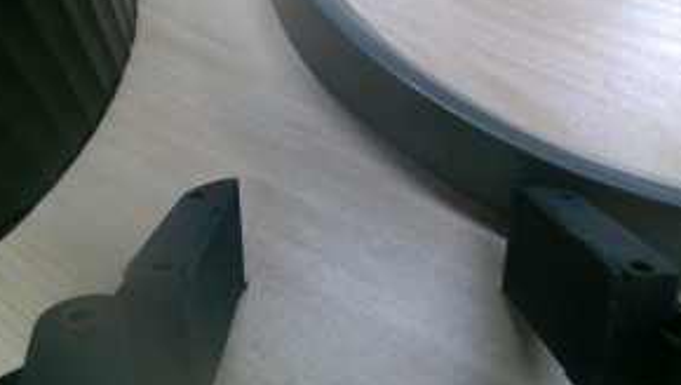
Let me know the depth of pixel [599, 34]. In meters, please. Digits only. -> 0.146
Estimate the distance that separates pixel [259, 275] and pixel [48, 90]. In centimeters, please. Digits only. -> 6.0
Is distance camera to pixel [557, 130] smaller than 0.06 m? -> No
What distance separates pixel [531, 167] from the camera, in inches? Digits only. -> 3.5
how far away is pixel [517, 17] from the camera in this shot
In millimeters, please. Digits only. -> 149
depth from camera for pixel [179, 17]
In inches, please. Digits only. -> 5.8
